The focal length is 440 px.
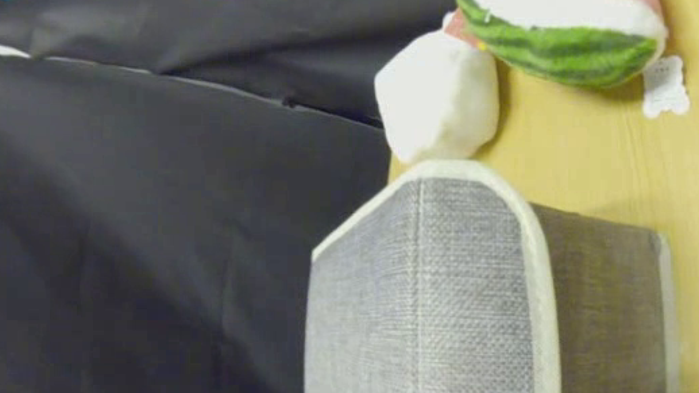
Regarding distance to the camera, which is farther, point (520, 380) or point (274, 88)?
point (274, 88)

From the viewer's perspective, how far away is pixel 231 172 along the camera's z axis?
99.4 centimetres

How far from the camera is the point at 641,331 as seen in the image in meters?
0.174

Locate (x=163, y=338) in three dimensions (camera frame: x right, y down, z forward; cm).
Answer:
(-48.2, 34.8, 93.2)

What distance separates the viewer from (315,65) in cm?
89.2

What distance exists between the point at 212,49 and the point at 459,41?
2.147 feet

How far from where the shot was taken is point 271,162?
1017 mm

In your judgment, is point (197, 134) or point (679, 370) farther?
point (197, 134)

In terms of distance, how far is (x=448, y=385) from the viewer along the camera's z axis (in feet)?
0.423

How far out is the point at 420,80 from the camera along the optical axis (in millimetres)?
407

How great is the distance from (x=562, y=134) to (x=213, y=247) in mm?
838

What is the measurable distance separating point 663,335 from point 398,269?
163mm

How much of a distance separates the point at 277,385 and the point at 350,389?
94.3cm

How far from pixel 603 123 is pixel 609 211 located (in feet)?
0.289

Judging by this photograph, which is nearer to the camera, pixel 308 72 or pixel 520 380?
pixel 520 380

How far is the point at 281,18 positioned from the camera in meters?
0.774

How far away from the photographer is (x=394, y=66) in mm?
447

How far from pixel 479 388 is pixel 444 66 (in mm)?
350

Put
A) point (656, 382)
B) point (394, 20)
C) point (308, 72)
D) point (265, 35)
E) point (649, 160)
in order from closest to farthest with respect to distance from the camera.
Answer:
1. point (656, 382)
2. point (649, 160)
3. point (394, 20)
4. point (265, 35)
5. point (308, 72)

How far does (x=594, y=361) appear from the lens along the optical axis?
5.94 inches

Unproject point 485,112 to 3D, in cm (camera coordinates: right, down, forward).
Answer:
(12.6, -9.5, 40.3)

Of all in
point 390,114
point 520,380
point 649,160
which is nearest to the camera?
point 520,380

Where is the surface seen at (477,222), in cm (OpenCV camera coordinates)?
(4.6, 1.0, 15.1)
